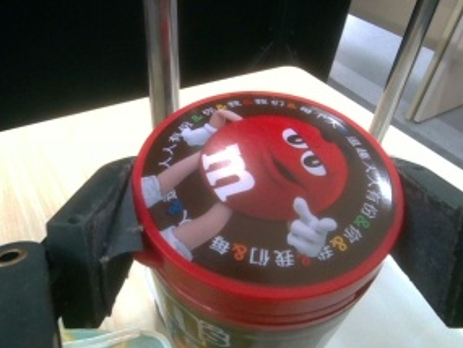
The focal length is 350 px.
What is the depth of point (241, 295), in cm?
6.4
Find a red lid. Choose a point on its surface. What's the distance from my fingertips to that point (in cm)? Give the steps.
Where the fingertips would meet: at (254, 174), depth ≈ 11.2 cm
Red lid: at (265, 179), depth ≈ 8.0 cm
Forward = object depth − fingertip depth = 8.0 − 11.2 = -3.2 cm
Right of the fingertips ≈ 0.0 cm
Down from the fingertips ≈ -0.1 cm
Straight-line distance = √(forward² + right² + down²) = √((-3.2)² + 0.0² + (-0.1)²) = 3.2 cm
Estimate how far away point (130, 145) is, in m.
0.366
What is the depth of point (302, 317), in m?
0.068
